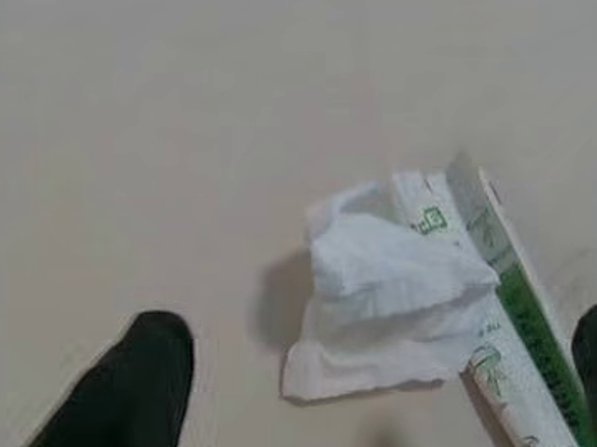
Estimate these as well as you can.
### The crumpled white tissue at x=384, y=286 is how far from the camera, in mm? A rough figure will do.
Close to 158 millimeters.

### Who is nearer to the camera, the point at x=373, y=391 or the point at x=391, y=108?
The point at x=373, y=391 is closer to the camera.

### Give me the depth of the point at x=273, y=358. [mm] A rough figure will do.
Around 176 millimeters.

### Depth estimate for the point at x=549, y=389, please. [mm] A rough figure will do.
169 millimeters or so.

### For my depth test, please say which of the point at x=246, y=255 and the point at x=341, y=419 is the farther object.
The point at x=246, y=255 is the more distant one.

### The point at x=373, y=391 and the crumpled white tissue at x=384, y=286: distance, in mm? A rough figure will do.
That's roughly 31 millimeters.

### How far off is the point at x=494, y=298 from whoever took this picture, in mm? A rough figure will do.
Somewhere near 183 millimeters.

